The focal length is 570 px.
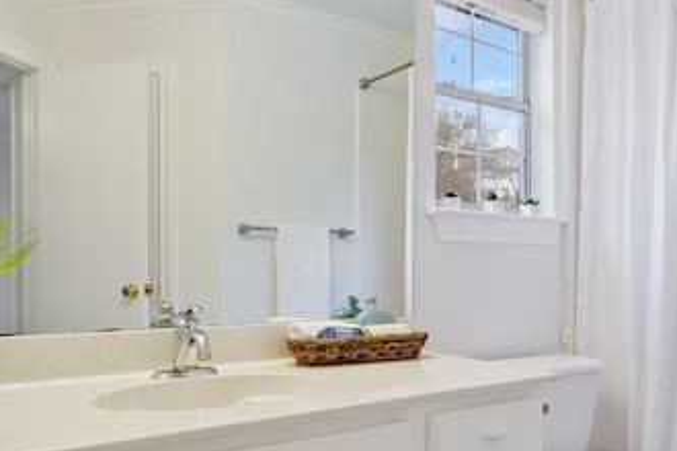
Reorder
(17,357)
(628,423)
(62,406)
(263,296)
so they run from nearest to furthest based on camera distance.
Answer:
(62,406) → (17,357) → (263,296) → (628,423)

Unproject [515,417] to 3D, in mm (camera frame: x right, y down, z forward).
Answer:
(396, 426, 1196)

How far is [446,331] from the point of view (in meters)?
1.85

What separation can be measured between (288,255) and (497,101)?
115cm

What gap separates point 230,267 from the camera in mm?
1481

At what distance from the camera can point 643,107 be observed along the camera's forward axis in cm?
200

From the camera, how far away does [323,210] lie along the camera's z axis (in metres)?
1.63

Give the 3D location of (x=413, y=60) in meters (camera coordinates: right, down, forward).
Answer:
(0.24, -0.51, 1.82)

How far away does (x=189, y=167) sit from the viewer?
1.45 metres

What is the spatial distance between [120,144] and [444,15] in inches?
49.1

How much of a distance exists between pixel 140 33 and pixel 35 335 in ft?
2.38

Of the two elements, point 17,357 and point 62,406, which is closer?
point 62,406

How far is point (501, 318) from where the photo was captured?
6.52ft

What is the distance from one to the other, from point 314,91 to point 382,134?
250 mm

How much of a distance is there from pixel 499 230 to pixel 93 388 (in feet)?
4.54

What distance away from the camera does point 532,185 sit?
225 cm

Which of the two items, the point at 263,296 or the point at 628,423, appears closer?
the point at 263,296

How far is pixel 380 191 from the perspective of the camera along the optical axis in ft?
5.69

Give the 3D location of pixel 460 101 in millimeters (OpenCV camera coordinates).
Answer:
(461, -454, 2116)

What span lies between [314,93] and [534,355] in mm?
1235

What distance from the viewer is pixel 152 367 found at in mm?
1354

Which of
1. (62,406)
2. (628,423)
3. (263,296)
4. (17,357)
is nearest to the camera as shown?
(62,406)
